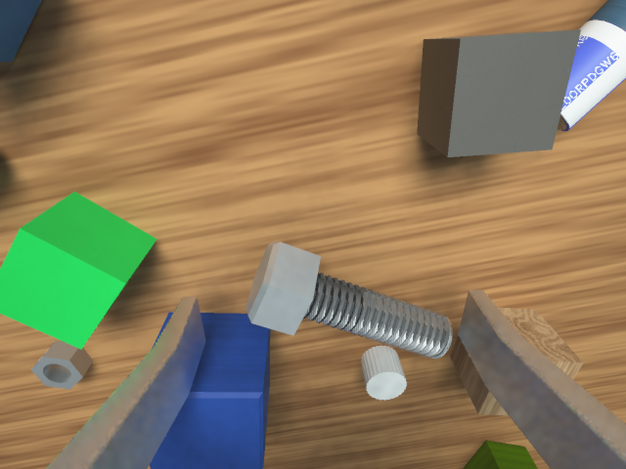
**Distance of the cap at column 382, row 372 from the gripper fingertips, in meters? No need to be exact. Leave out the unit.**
0.05

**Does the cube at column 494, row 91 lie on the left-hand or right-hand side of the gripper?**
right

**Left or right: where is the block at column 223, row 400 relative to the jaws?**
left

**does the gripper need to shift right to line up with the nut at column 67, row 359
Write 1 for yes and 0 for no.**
0

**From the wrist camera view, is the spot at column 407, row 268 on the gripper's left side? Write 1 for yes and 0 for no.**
0

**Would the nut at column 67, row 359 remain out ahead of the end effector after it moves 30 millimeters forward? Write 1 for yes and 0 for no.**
0

